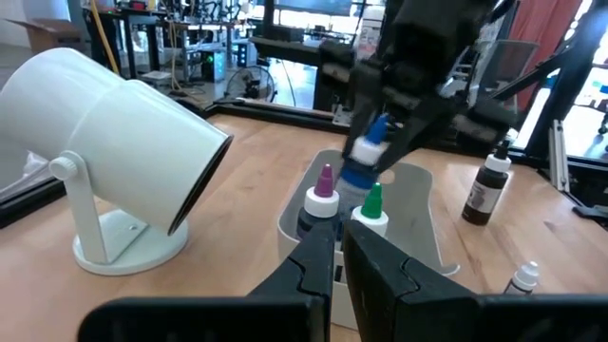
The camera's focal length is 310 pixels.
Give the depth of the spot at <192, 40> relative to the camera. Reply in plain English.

Roughly 4.38 meters from the viewpoint.

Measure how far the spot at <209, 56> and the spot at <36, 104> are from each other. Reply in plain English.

My estimate is 4.76 meters.

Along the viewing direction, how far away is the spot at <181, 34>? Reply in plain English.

It's 4.24 meters away.

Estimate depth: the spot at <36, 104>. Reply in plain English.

The camera is 0.22 meters from the spot at <36, 104>.

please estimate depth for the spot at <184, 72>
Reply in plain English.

4.38 meters, roughly.

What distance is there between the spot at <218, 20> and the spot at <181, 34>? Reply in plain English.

Estimated: 0.56 meters.

